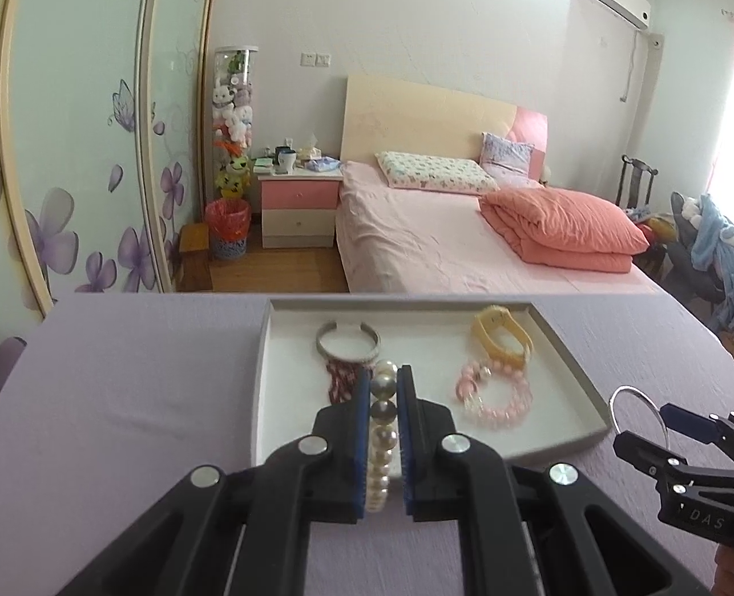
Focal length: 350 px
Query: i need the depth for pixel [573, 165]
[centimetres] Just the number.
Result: 239.4
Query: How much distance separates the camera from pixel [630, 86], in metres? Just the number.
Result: 2.013
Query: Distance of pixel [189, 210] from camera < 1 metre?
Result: nope
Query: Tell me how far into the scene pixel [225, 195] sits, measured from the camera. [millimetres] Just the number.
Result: 1902
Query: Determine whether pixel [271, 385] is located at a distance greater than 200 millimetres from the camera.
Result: yep
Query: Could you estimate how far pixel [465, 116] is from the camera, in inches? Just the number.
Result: 79.1
